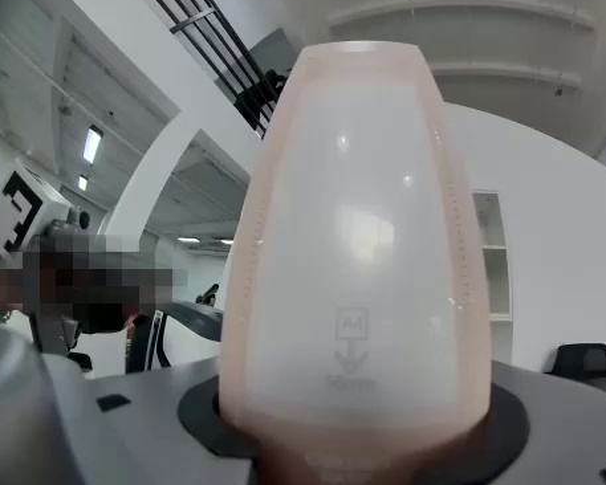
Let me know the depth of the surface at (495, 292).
60 cm
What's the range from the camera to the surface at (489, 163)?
90 cm
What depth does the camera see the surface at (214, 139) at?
168 cm
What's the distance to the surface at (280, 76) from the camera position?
249 cm
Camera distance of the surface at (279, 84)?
258 cm
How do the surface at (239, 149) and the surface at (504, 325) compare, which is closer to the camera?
The surface at (504, 325)
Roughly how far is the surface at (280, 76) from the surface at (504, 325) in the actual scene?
357 cm
